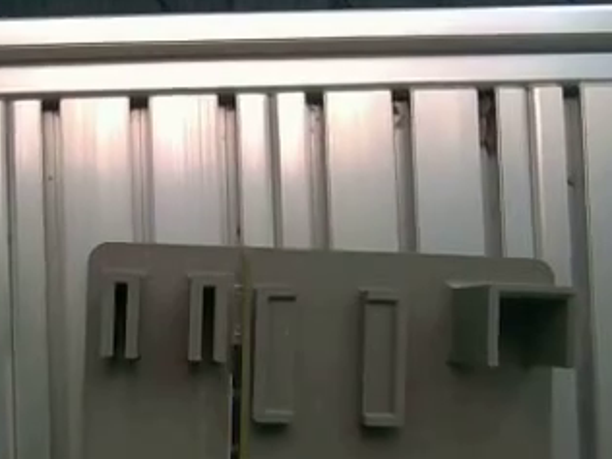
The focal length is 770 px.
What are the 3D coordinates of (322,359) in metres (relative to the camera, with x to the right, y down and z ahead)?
(0.007, 0.057, 0.338)

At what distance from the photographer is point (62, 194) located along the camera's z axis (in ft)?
1.102

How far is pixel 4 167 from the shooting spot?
1.096ft

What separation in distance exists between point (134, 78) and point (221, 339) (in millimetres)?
126

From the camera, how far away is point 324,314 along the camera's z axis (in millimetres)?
340

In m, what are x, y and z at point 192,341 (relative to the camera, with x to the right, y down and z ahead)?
(-0.046, 0.046, 0.309)

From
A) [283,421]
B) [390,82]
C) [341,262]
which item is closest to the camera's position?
[283,421]

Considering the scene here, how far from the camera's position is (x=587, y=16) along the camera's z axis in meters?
0.386

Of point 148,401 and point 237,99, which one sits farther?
point 237,99

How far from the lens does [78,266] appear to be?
332 millimetres

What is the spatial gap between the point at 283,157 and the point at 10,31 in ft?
0.445

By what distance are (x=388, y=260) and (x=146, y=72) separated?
0.450 feet

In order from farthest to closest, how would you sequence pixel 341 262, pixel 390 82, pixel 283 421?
pixel 390 82 → pixel 341 262 → pixel 283 421

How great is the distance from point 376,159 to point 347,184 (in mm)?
18

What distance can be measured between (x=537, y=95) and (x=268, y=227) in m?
0.139

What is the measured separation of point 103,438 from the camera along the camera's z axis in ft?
1.045

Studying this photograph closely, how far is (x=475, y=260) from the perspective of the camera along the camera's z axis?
35.7 centimetres

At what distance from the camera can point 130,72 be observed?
1.137 ft

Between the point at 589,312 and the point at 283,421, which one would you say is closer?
the point at 283,421

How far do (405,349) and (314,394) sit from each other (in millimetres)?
45

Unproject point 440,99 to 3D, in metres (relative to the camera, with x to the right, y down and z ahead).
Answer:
(0.060, -0.058, 0.371)

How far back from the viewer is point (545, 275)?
0.359 metres
